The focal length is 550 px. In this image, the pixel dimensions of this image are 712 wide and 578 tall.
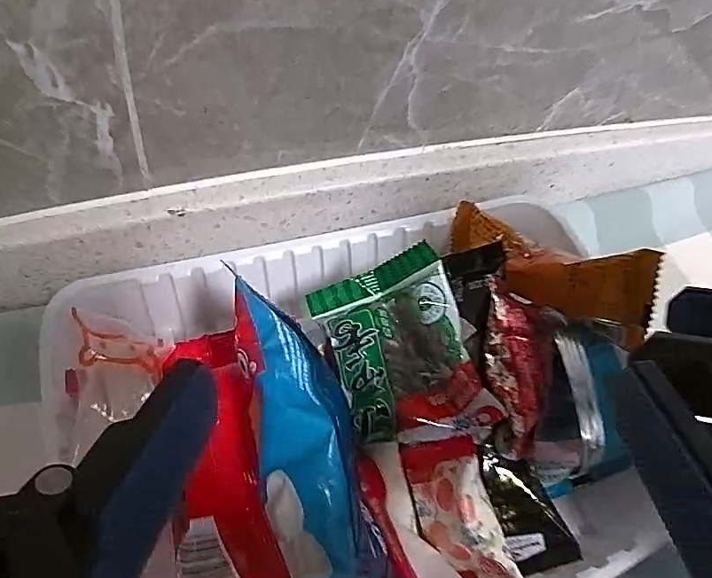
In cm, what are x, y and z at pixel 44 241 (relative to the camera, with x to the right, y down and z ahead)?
(-14.6, -1.8, 22.7)

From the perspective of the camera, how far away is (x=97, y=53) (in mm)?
179

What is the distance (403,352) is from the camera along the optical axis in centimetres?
20.7

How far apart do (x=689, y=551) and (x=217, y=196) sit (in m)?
0.229

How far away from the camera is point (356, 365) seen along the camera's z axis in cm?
20.5

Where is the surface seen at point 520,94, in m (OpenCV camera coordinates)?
(0.085, -0.100, 0.264)

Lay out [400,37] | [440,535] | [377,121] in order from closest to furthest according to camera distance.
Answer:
[440,535]
[400,37]
[377,121]

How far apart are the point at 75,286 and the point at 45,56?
111 millimetres

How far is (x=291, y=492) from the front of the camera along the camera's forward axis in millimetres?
151

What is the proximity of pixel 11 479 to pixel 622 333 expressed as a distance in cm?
28.1

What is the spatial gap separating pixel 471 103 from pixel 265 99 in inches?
4.12

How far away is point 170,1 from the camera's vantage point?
172 mm

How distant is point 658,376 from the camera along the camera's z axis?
101 millimetres

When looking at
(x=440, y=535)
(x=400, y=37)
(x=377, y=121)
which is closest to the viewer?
(x=440, y=535)

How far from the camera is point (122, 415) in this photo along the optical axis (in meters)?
0.190

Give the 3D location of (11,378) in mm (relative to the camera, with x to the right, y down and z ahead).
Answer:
(-174, 50, 236)

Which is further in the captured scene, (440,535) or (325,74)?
(325,74)

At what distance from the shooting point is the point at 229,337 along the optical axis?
233mm

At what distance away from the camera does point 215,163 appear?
9.54 inches

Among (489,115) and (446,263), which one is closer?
(446,263)

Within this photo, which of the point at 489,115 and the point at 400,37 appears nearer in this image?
the point at 400,37

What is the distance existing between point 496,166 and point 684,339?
18.7 cm

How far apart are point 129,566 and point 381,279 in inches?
6.66
